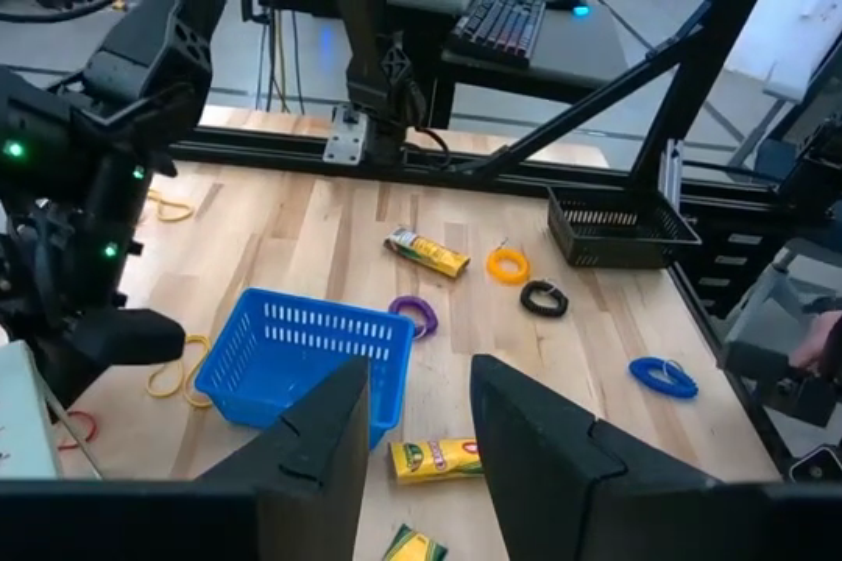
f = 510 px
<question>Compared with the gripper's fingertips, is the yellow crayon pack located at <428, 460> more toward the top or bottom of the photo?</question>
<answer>Bottom</answer>
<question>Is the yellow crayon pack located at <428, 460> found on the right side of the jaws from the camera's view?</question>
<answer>Yep</answer>
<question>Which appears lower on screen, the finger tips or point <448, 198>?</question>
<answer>The finger tips</answer>
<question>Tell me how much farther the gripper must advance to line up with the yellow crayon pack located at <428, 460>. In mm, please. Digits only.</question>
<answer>215</answer>
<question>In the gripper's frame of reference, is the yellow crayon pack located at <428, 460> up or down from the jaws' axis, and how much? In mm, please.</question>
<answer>down 197</answer>
